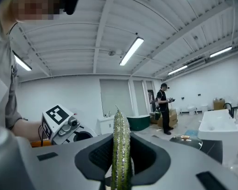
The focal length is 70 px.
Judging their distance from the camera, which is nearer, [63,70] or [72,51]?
[72,51]

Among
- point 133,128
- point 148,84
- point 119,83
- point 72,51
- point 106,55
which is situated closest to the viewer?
point 72,51

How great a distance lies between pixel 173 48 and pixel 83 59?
10.901 feet

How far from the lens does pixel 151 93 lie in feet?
14.506

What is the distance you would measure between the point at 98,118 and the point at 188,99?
5.423 meters

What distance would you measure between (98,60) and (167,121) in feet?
10.807

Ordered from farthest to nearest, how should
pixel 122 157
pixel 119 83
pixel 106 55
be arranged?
pixel 119 83
pixel 106 55
pixel 122 157

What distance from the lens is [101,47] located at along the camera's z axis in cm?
166.4

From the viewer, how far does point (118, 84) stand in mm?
3637

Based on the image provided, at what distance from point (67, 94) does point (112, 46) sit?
8.291 ft

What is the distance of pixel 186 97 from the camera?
3496 millimetres

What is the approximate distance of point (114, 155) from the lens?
69 millimetres

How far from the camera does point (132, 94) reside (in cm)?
368.2

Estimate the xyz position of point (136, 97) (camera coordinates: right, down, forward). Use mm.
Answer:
(985, 141, 3895)

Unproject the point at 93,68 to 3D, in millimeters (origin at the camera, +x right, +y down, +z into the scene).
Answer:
(-983, -1040, 2595)

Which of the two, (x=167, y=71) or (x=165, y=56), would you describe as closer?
(x=165, y=56)

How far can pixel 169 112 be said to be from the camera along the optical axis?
2.523 metres

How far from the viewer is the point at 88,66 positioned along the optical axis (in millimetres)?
2693

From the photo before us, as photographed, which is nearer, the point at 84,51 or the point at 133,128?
the point at 84,51

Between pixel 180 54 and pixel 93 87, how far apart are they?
4115mm

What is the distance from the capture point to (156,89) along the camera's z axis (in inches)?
173.37

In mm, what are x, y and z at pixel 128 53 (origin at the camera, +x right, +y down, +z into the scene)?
(245, -1184, 1844)

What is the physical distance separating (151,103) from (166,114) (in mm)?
2429
